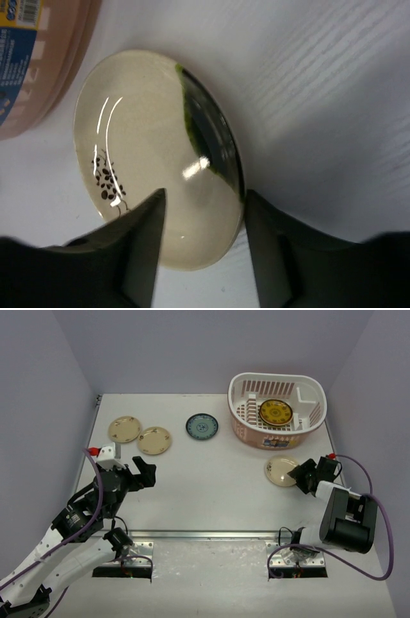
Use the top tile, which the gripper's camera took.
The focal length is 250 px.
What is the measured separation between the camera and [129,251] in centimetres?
7.5

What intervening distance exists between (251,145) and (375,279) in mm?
103

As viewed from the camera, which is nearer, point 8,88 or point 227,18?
point 227,18

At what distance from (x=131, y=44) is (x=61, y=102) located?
0.104 metres

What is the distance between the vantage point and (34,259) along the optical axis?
40mm

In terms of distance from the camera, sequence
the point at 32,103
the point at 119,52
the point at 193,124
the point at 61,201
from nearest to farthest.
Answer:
the point at 193,124
the point at 119,52
the point at 32,103
the point at 61,201

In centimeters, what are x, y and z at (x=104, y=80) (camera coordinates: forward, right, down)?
(17.1, -7.0, -5.1)

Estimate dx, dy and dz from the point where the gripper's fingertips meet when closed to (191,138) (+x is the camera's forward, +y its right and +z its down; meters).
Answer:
(0.005, -0.008, -0.034)

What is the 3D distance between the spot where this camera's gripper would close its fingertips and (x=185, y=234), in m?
0.047

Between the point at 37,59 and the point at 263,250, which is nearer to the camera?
the point at 263,250

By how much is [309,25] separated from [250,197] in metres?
0.084

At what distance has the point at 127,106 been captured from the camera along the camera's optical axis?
0.579ft

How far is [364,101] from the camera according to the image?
0.346 feet

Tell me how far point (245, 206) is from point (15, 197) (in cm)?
36.0

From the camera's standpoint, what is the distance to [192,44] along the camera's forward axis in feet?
0.458

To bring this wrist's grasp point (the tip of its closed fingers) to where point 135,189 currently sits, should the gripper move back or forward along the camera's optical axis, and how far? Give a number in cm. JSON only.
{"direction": "forward", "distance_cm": 5.1}

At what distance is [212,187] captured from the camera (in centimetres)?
15.7

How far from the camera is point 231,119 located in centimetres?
14.0

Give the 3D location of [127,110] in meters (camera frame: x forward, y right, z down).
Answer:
(0.178, -0.057, -0.032)

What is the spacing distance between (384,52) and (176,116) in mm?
107

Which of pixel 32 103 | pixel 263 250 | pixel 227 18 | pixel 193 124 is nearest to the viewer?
pixel 263 250

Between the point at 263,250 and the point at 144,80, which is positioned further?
the point at 144,80

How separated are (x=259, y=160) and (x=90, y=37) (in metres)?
0.149

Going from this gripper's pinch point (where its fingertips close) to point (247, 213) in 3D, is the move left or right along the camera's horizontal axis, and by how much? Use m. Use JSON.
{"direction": "right", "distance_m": 0.023}

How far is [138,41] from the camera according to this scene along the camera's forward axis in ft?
0.519

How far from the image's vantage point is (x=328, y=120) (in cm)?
11.5

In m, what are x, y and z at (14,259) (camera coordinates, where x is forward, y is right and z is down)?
(0.036, -0.028, 0.015)
